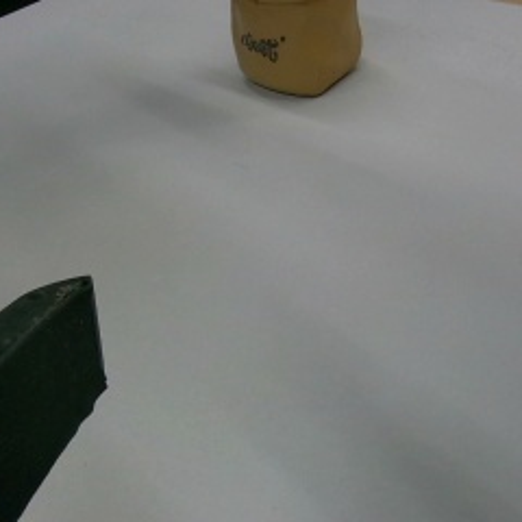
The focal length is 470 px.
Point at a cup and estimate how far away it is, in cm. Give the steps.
Location: (294, 42)
Endpoints: (235, 48), (359, 48)
Size in the image = 359 - 235 = 124 px
Physical size ≈ 7.9 cm
Distance from the camera = focal length · physical size / size in the image = 470 · 7.9 / 124 = 29.9 cm
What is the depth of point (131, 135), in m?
0.305
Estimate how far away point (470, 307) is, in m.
0.179
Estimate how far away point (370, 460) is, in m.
0.149
